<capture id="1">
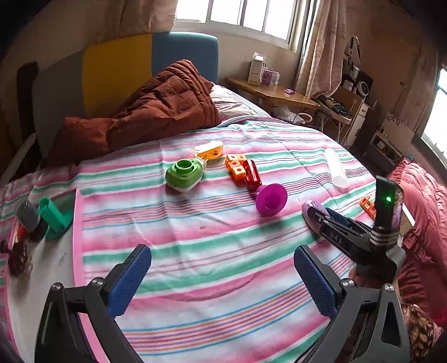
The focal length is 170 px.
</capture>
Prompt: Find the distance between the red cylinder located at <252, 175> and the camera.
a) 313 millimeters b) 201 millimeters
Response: a) 313 millimeters

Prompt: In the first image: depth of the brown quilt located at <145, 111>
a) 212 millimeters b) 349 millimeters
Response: b) 349 millimeters

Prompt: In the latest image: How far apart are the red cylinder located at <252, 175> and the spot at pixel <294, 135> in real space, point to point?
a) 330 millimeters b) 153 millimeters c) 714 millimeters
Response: a) 330 millimeters

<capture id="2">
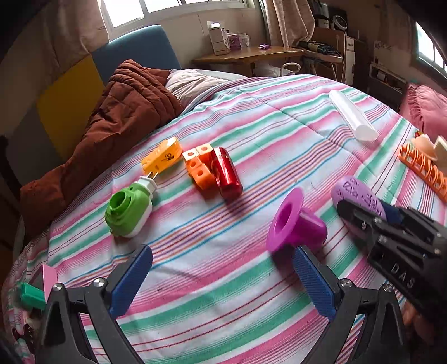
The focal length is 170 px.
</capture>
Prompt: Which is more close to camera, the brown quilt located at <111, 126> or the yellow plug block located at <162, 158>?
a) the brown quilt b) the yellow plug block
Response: b) the yellow plug block

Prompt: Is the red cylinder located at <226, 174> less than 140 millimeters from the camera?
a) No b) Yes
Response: a) No

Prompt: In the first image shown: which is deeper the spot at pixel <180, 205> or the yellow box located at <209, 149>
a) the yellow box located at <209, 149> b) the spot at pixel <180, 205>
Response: a) the yellow box located at <209, 149>

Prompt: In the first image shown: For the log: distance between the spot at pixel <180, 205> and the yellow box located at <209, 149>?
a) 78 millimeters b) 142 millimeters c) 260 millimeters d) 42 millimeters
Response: b) 142 millimeters

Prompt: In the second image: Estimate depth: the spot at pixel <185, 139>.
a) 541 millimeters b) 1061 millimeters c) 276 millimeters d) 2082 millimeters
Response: c) 276 millimeters

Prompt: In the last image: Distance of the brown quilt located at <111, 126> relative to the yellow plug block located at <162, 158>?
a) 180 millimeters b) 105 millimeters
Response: a) 180 millimeters

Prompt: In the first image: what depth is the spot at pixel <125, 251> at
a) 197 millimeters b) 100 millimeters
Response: a) 197 millimeters

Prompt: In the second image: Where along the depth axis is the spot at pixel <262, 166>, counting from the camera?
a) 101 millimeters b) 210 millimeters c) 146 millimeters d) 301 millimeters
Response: b) 210 millimeters

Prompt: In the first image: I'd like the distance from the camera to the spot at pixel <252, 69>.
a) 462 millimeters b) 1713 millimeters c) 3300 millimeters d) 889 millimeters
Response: d) 889 millimeters

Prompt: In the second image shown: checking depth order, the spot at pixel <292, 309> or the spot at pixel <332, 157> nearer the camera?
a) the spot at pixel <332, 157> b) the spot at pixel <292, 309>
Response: b) the spot at pixel <292, 309>

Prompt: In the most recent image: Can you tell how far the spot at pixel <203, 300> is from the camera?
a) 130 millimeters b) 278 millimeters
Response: a) 130 millimeters

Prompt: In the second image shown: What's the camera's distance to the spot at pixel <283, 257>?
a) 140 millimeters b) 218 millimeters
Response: a) 140 millimeters

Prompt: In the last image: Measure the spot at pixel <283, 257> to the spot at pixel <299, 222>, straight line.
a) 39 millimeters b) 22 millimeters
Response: a) 39 millimeters

